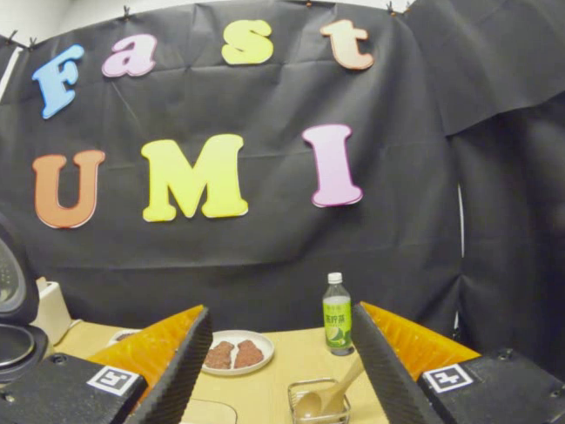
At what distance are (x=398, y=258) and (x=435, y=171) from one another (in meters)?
0.372

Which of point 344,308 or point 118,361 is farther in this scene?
point 344,308

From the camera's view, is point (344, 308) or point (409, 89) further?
point (409, 89)

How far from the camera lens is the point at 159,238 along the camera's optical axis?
0.864 metres

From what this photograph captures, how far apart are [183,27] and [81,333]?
131.6cm

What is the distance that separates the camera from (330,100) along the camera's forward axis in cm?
93.4

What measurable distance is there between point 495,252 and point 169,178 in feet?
3.670

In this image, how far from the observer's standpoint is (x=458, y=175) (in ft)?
2.832

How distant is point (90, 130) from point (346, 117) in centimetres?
92.4

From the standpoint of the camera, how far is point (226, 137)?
91.6cm

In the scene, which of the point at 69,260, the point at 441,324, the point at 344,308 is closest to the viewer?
the point at 344,308

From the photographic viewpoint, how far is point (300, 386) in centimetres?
44.7

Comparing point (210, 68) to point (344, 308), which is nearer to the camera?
point (344, 308)

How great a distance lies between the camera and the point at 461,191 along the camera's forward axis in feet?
2.801

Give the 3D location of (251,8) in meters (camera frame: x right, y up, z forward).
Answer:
(-0.134, 1.011, 0.911)

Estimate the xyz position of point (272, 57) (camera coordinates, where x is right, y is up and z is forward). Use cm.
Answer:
(-3.8, 67.0, 92.5)

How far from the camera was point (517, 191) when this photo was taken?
0.609 metres

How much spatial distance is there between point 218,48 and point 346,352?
3.968 ft

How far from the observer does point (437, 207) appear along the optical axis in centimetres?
87.6

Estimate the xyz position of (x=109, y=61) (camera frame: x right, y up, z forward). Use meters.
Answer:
(-0.689, 0.670, 0.795)

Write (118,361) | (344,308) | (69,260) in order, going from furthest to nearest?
(69,260)
(344,308)
(118,361)

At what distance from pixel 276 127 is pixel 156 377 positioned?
0.928m

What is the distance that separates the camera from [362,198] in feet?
2.968
